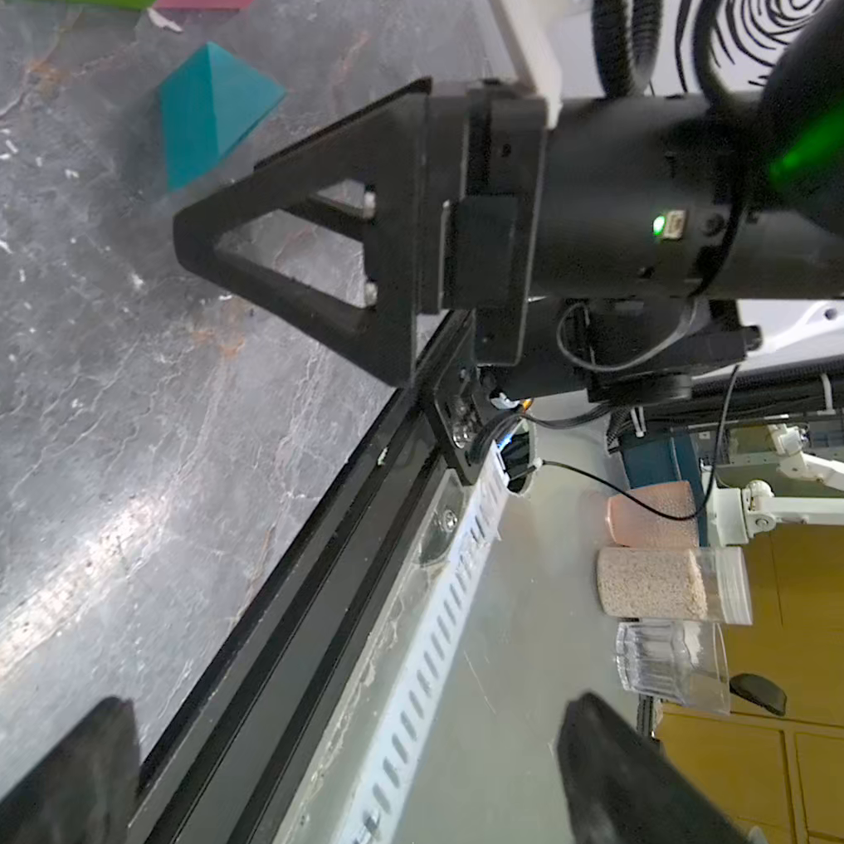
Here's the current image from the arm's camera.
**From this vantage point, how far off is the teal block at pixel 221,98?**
0.197 m.

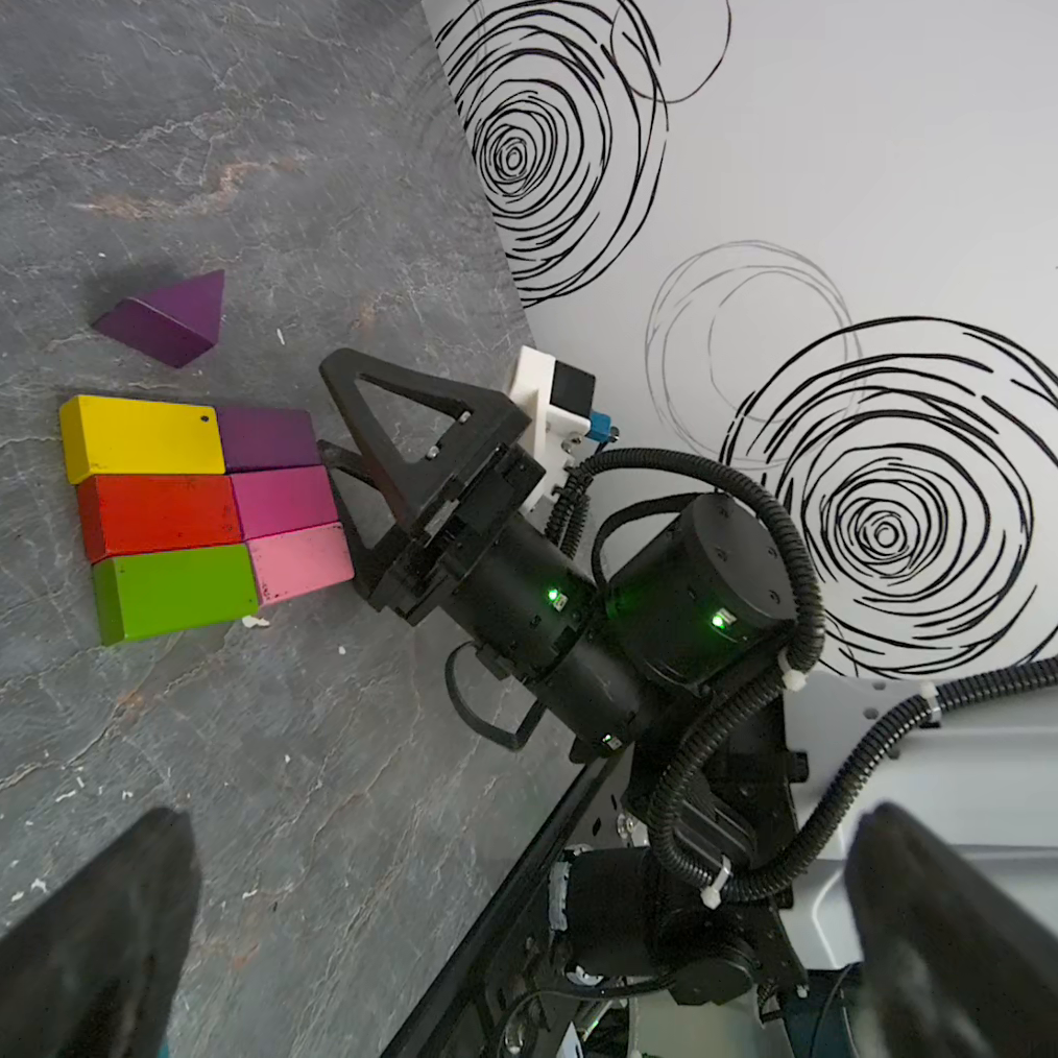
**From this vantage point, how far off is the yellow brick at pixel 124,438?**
0.281 m.

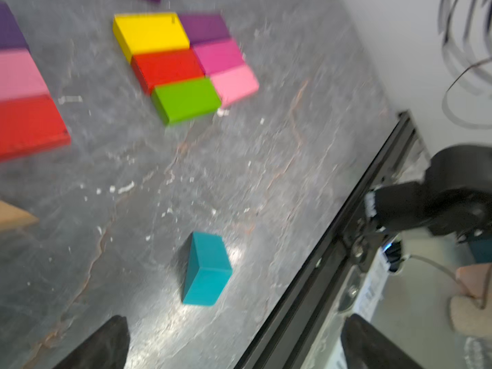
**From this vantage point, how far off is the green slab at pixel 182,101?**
0.210 m.

